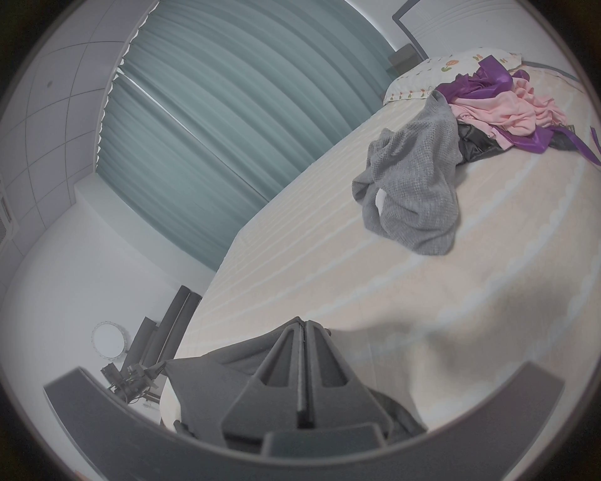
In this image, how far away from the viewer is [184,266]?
2.04m

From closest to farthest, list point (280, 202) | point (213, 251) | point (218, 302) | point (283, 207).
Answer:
point (218, 302) → point (283, 207) → point (280, 202) → point (213, 251)

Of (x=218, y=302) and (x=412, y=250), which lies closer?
(x=412, y=250)

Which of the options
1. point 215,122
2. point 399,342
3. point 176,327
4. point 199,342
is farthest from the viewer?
point 176,327

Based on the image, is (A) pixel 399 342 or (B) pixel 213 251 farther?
(B) pixel 213 251

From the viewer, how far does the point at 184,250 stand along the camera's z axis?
83.85 inches

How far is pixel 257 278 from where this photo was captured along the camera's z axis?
47.0cm

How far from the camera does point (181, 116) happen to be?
1.03 metres

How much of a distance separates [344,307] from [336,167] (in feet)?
1.82

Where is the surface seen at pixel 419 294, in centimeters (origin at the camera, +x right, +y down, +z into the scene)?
(12.7, 5.7, 14.4)

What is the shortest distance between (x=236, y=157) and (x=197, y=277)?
5.877ft

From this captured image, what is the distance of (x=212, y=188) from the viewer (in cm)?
151.7

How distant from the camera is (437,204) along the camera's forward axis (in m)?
0.13

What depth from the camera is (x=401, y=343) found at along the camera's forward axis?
12.7 cm

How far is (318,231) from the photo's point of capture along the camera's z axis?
1.265 feet

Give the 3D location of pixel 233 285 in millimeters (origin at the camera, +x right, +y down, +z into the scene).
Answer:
(-264, 176, 606)

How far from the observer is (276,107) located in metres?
1.05

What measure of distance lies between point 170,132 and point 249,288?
5.652 feet

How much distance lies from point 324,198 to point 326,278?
0.999ft

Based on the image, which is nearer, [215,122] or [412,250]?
[412,250]

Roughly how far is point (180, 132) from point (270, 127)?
35.19 inches

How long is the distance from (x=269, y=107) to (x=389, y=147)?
4.413 ft

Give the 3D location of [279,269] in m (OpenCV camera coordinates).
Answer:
(-0.052, 0.074, 0.409)
